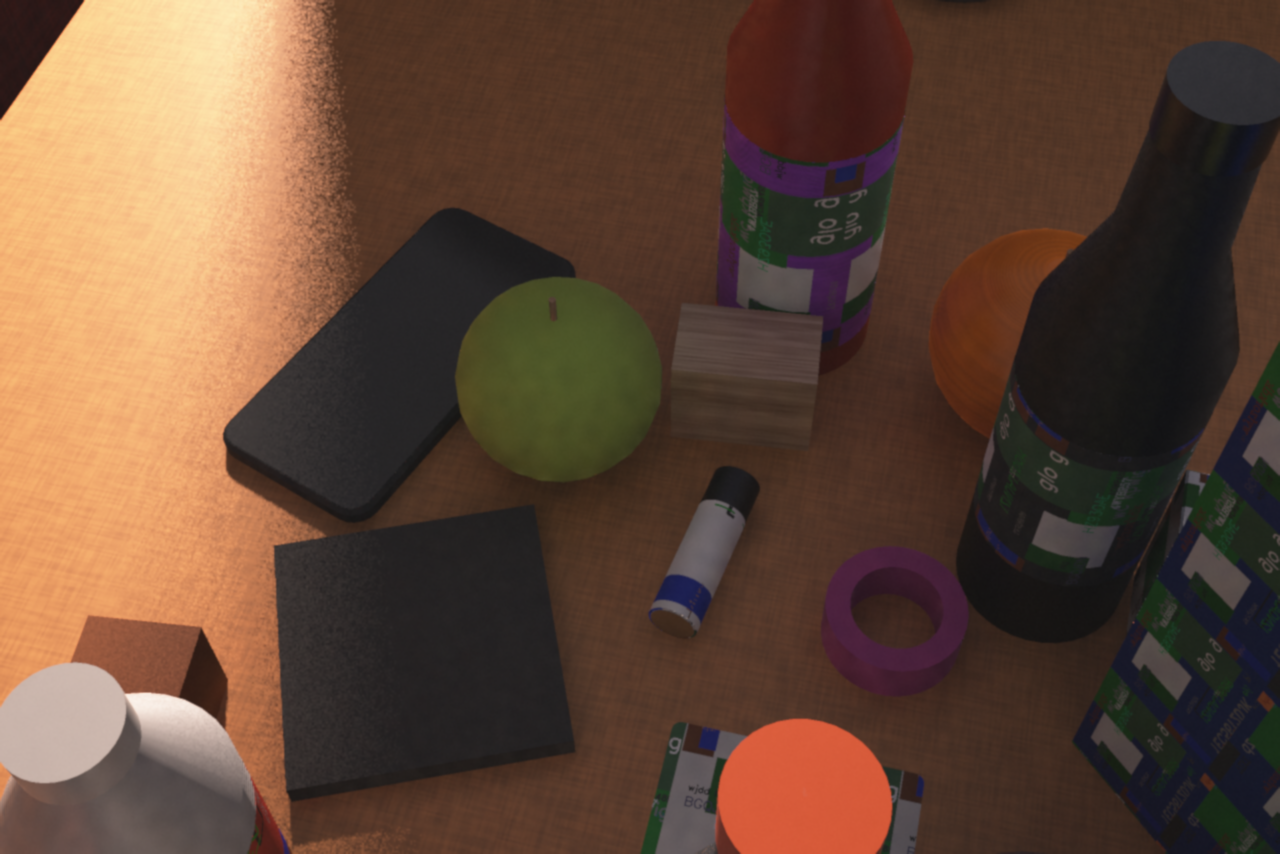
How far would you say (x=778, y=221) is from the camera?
1.775 ft

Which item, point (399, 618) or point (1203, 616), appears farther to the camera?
point (399, 618)

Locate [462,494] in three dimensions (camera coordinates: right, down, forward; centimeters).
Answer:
(-6.7, 2.6, 58.0)

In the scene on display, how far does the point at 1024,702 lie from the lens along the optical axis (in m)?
0.527

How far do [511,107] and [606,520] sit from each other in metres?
0.229

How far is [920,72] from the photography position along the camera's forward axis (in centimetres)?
71.5

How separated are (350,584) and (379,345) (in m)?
0.110

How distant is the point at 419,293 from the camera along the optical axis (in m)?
0.628

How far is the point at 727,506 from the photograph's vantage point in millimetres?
554

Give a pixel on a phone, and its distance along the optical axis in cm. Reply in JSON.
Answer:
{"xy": [384, 368], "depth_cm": 60.5}

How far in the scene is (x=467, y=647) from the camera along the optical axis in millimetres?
531

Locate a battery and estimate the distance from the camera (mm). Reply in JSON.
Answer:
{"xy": [704, 552], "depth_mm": 542}

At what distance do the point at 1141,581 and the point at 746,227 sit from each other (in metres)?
0.187

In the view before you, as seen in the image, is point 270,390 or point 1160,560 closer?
point 1160,560

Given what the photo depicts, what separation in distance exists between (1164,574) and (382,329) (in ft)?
1.064

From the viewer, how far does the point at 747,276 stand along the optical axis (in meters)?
0.573

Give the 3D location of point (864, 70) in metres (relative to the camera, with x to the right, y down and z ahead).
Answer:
(0.072, -0.115, 0.493)

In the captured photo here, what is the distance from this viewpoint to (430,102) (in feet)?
2.318

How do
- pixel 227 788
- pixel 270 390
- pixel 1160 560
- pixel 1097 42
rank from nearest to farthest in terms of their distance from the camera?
pixel 227 788
pixel 1160 560
pixel 270 390
pixel 1097 42
